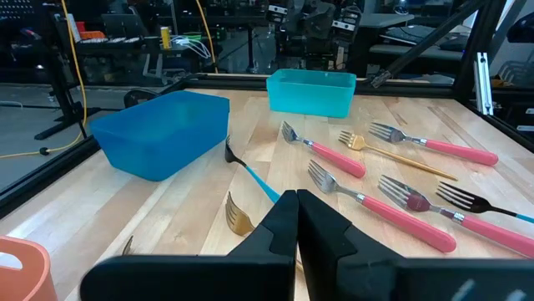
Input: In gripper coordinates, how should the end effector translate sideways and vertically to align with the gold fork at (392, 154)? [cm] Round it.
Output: right: 18 centimetres and down: 9 centimetres
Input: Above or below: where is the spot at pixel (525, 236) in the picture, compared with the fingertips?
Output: below
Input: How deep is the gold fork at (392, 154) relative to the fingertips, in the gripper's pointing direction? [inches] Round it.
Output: 12 inches
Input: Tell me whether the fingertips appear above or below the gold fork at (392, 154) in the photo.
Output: below
